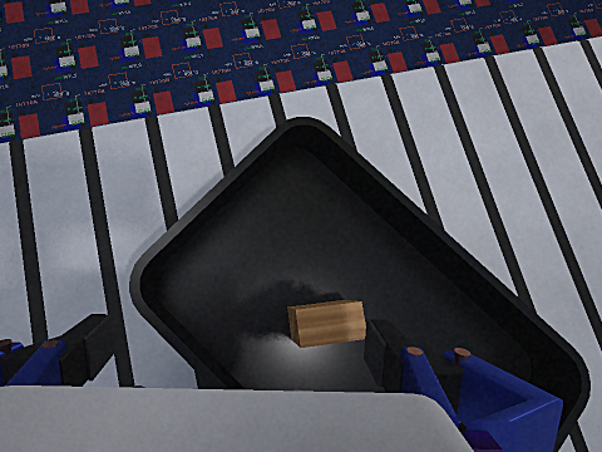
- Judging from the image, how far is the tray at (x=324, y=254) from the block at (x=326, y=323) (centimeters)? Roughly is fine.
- About 6 cm.
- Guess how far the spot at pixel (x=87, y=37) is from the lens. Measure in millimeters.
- About 937 mm.
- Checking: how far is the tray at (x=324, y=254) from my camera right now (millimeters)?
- About 245 mm.
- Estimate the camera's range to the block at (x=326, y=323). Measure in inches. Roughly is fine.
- About 8 in.
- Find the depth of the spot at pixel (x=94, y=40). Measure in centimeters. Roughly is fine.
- About 94 cm.
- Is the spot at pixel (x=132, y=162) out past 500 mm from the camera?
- No.
